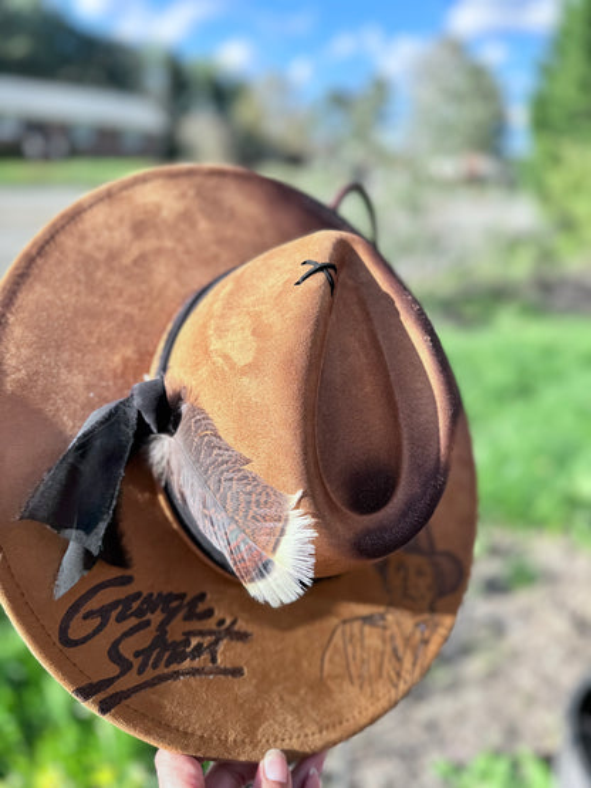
the feather physical width = 0.04m.
breadth of the hat crown = 0.17m.
the black ribbon bow real-world length = 0.12m.
the hat crown range from camera = 0.65m.
the feather distance from lens = 0.61m.
